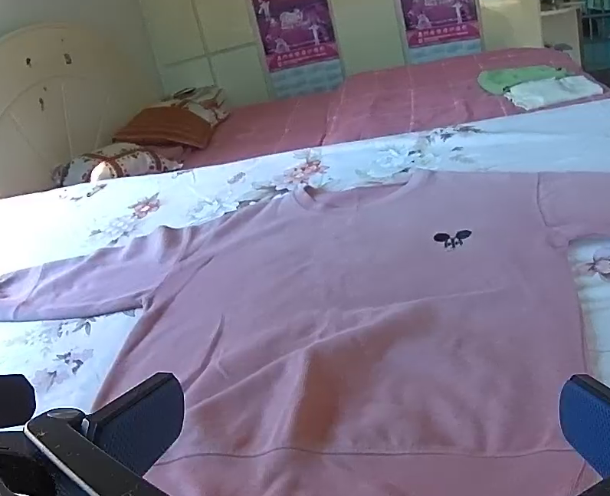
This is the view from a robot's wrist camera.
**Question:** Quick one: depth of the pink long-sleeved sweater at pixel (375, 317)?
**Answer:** 0.57 m

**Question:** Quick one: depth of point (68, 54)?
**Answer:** 2.10 m

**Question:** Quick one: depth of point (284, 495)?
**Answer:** 0.41 m

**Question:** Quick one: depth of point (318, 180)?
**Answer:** 0.91 m

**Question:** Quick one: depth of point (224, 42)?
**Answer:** 2.95 m

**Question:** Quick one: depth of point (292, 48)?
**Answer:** 2.93 m

